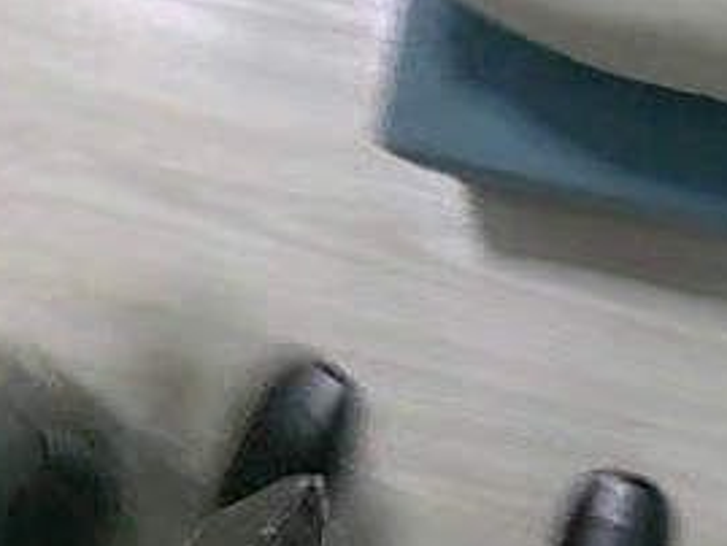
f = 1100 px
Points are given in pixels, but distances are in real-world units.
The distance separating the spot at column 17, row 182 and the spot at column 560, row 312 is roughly 0.342 meters.
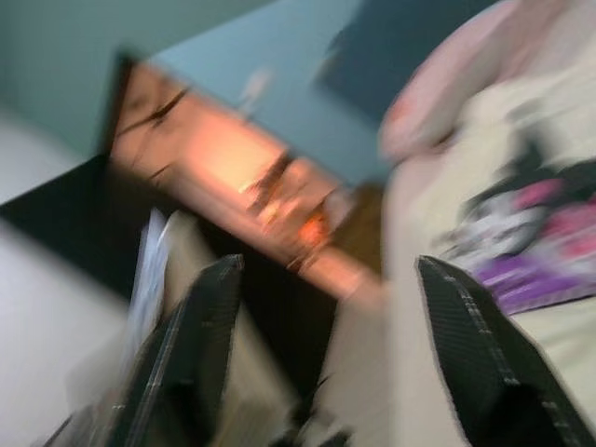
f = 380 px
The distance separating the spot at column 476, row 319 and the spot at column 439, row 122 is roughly 0.897 meters.
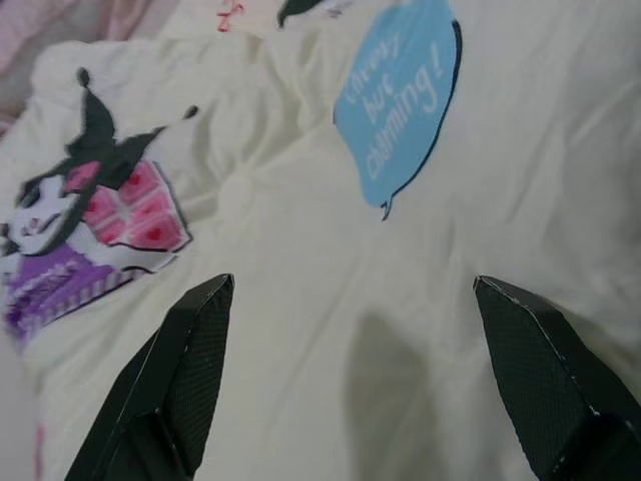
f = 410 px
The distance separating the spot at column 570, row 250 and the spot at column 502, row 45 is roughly 0.065 meters.
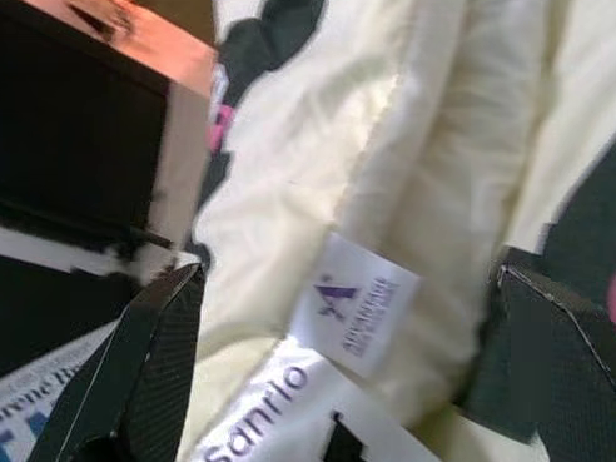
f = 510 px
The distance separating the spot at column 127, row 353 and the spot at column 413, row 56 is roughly 0.177 meters.
